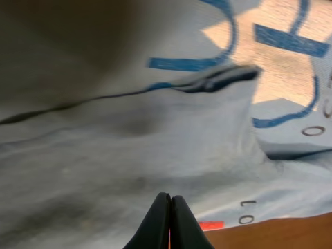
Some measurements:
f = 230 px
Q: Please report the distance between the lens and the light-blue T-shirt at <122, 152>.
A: approx. 4.8 inches
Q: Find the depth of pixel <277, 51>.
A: approx. 4.4 inches
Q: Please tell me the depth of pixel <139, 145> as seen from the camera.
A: approx. 4.8 inches
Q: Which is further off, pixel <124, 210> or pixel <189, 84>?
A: pixel <124, 210>
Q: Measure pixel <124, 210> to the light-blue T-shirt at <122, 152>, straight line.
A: approx. 1.6 inches
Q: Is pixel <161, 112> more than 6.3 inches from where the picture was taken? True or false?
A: false
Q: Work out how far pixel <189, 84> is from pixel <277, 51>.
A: approx. 1.9 inches
